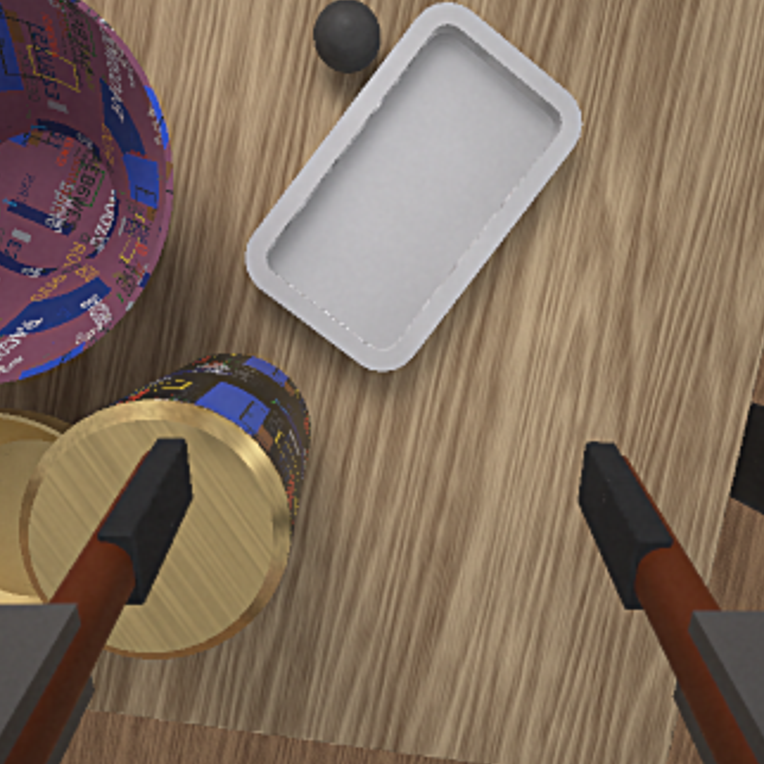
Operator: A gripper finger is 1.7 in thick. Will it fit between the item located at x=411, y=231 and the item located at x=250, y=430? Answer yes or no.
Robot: no
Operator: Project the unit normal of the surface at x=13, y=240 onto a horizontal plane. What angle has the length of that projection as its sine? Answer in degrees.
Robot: 1
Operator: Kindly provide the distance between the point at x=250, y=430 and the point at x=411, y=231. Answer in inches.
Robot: 5.2
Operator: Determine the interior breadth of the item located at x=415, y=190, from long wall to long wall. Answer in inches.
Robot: 2.5
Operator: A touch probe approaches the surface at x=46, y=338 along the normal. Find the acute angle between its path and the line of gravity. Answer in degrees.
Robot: 62
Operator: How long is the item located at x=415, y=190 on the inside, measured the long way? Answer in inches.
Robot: 4.7
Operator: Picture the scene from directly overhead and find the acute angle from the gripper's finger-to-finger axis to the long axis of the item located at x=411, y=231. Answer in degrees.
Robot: 53
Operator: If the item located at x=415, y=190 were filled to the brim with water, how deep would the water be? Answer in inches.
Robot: 0.4
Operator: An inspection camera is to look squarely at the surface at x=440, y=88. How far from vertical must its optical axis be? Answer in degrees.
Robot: 0
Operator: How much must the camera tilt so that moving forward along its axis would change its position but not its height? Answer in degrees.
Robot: 81
